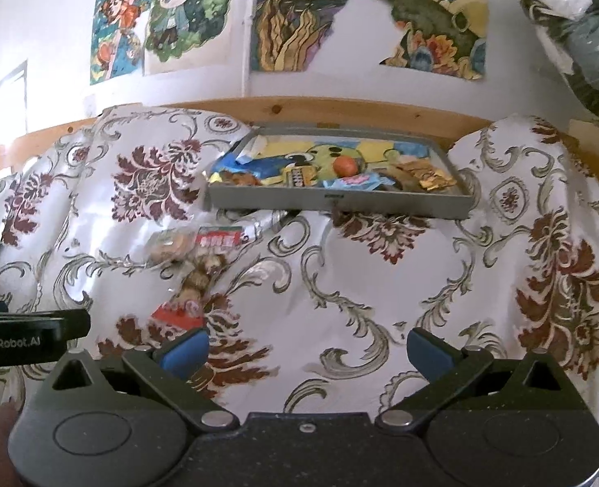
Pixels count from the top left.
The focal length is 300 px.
I wonder if the spot at (469, 439) is further away from the camera than the spot at (280, 17). Answer: No.
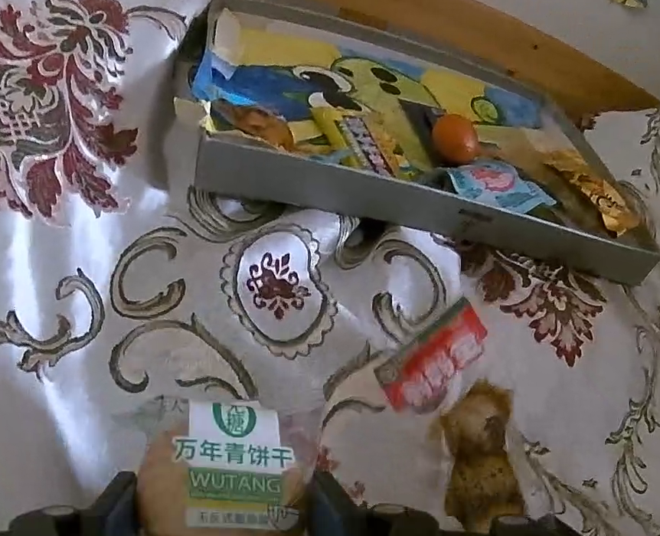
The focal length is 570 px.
I wonder if the spot at (243, 168) is further away from the camera than the spot at (571, 216). Answer: No.
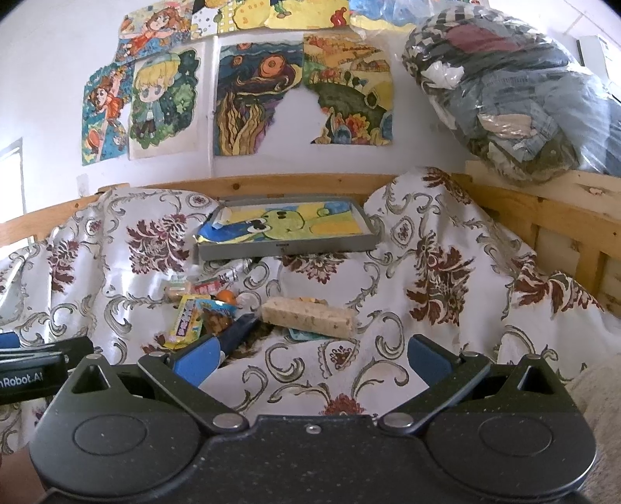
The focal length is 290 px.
I wonder if the spot at (542, 260) is further away from the camera than the spot at (282, 180). Answer: No.
